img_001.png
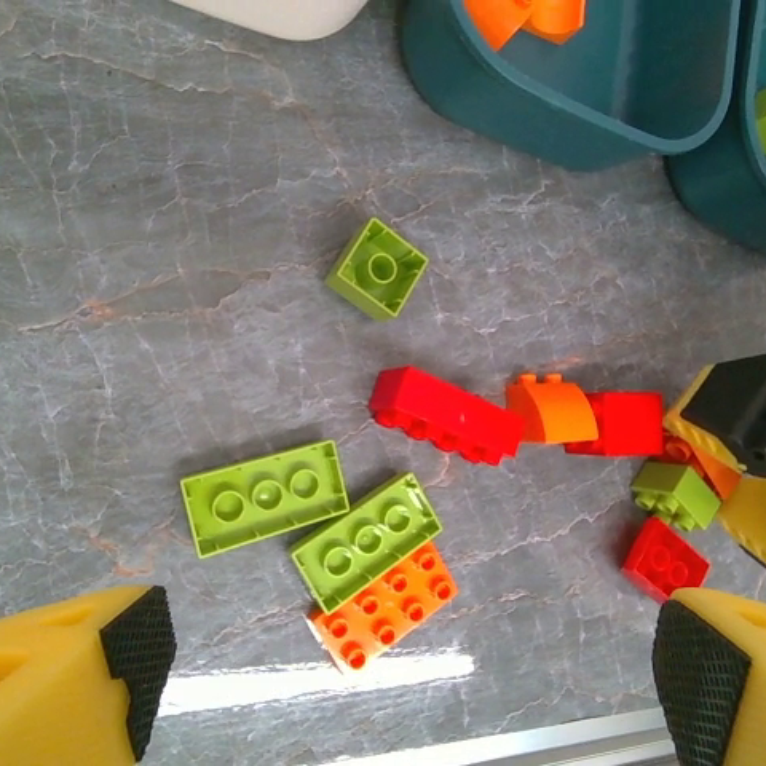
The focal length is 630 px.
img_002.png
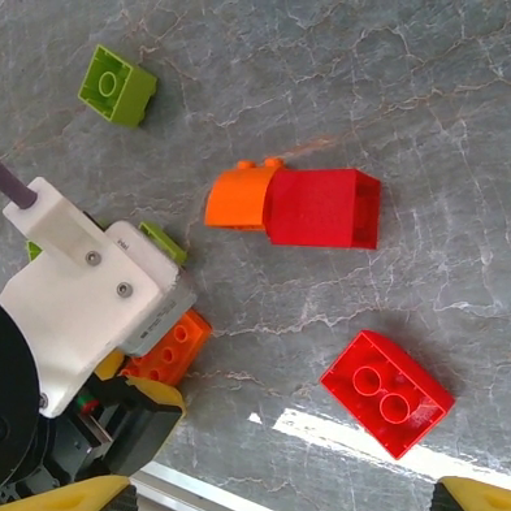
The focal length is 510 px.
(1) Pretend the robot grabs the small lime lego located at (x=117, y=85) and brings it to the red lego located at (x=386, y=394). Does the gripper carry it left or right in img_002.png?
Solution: right
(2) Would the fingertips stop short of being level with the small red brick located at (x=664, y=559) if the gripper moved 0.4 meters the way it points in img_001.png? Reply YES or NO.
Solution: NO
